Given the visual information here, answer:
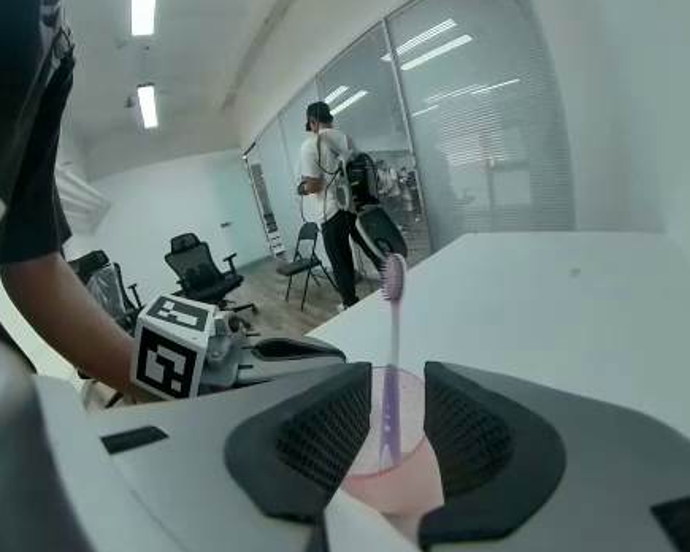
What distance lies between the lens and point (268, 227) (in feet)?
16.767

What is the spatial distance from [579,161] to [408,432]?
1.544 meters

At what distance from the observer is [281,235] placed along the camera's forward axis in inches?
180.50

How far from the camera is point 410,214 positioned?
1982mm

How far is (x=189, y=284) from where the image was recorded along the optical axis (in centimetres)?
246.4

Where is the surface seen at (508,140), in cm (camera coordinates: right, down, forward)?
(96.8, -82.0, 108.5)

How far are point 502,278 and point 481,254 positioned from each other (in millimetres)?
150

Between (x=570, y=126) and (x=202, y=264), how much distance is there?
346.5 cm

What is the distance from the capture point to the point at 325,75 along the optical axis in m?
2.022

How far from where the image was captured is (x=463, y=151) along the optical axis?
4.435ft

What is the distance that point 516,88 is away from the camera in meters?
0.892

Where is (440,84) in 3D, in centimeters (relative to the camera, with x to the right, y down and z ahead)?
(60.4, -131.7, 124.5)

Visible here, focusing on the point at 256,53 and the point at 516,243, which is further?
the point at 256,53

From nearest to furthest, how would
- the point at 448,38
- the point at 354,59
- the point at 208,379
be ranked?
the point at 208,379 → the point at 448,38 → the point at 354,59

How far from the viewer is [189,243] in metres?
2.645

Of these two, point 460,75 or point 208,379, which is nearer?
point 208,379

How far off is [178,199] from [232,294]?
234.6cm

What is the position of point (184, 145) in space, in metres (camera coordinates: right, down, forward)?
(-3.281, -2.425, 4.043)

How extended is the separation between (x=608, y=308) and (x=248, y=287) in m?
3.994

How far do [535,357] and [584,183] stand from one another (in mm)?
1360

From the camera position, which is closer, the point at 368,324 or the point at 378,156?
the point at 368,324

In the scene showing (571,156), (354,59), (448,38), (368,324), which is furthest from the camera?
(354,59)

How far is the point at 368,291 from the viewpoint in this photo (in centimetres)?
249.5
